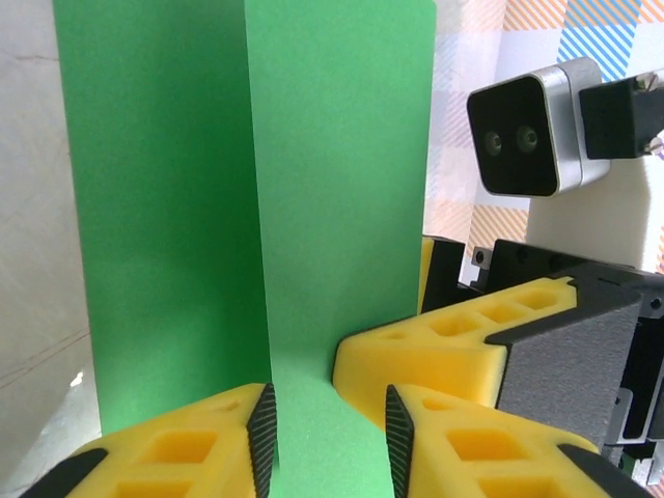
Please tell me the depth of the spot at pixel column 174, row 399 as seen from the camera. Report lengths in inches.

The range from the camera to the spot at pixel column 174, row 399 is 3.8 in.

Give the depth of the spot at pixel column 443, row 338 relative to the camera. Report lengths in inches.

The camera's distance to the spot at pixel column 443, row 338 comes out to 3.7 in.

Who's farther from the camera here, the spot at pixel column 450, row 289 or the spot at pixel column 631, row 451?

Checking the spot at pixel column 450, row 289 against the spot at pixel column 631, row 451, the farther from the camera turns out to be the spot at pixel column 450, row 289.

